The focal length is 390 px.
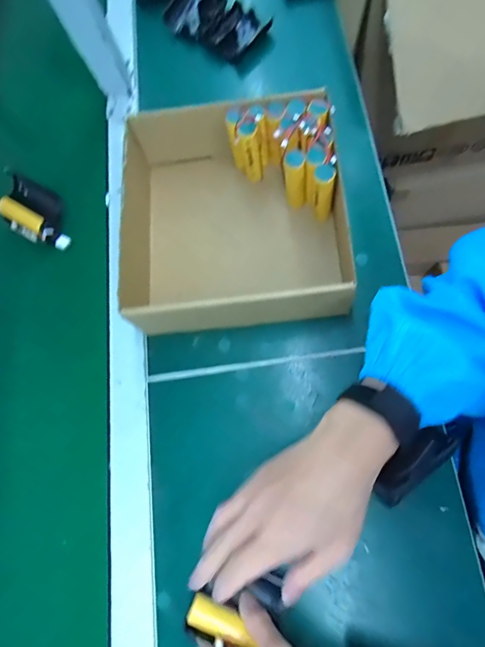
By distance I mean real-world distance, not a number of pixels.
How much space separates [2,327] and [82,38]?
355mm

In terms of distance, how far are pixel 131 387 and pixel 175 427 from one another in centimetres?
6.6

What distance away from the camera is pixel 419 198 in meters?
0.837

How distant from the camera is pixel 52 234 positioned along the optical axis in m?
0.490

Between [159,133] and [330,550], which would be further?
[159,133]

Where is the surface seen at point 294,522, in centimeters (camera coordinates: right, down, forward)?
(3.4, 13.2, 25.0)

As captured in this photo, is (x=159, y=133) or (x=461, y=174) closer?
(x=159, y=133)

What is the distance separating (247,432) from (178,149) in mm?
350

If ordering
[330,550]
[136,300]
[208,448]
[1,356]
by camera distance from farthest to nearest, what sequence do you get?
1. [136,300]
2. [1,356]
3. [208,448]
4. [330,550]

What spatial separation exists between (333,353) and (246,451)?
0.139 m

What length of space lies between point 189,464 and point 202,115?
0.388m

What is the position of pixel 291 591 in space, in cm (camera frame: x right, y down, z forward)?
(3.5, 19.0, 26.6)

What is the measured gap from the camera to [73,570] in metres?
0.466

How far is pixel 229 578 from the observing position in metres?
0.269

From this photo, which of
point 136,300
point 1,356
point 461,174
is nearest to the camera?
point 1,356

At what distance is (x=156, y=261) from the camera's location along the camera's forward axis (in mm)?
544

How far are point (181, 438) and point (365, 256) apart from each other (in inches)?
11.22

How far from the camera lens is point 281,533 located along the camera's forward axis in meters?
0.252

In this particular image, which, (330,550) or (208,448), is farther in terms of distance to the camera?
(208,448)

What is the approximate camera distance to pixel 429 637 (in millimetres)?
324

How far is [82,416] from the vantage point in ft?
1.578

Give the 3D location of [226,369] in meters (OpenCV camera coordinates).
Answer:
(-0.016, 0.050, 0.419)

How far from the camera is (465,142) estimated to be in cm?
73.6
